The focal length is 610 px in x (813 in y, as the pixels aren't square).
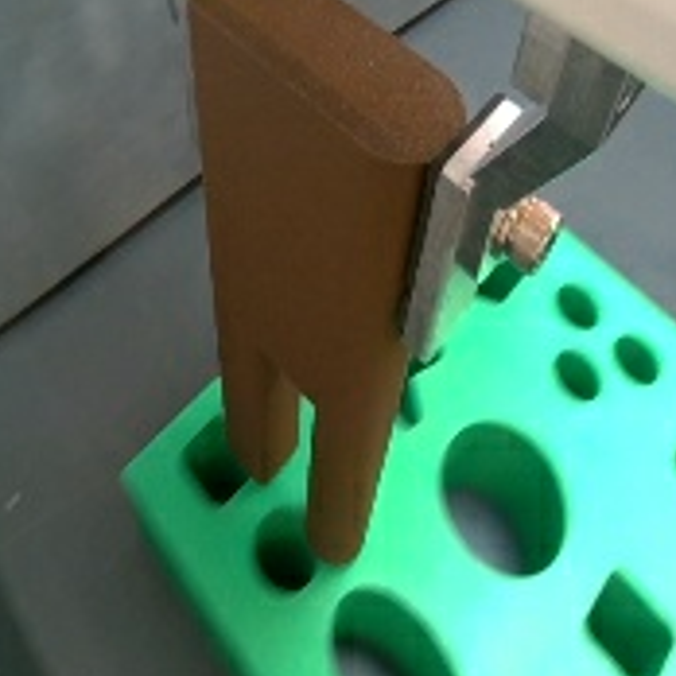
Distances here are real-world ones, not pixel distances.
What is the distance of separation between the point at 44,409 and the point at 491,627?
0.231m

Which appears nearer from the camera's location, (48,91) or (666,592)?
(666,592)

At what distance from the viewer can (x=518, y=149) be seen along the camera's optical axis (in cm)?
10.4

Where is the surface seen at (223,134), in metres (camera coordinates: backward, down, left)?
(-0.140, -0.036, 0.027)

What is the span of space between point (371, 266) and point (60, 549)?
22.2 centimetres

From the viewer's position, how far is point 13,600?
10.38 inches

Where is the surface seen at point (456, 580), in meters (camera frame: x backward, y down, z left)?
(-0.242, 0.071, -0.046)

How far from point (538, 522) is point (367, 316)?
184mm

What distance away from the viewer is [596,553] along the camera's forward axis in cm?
25.4

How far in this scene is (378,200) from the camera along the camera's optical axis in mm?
115

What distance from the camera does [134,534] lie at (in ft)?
0.934

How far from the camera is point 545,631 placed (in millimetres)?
238

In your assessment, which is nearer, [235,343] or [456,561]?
[235,343]

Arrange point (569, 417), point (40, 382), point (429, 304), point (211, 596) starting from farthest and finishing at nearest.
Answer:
1. point (40, 382)
2. point (569, 417)
3. point (211, 596)
4. point (429, 304)

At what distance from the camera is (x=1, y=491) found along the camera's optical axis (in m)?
0.285

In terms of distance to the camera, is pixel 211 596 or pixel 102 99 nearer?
pixel 211 596

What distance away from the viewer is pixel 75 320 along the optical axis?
0.336 metres

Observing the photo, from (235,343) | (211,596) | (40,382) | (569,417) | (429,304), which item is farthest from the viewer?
(40,382)

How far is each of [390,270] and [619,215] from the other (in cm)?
34.9

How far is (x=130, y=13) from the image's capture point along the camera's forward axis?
35.3 centimetres

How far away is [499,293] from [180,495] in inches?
7.96

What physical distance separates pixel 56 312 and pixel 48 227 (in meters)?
0.037

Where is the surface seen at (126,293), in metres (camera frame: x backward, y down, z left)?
(-0.348, -0.020, 0.125)
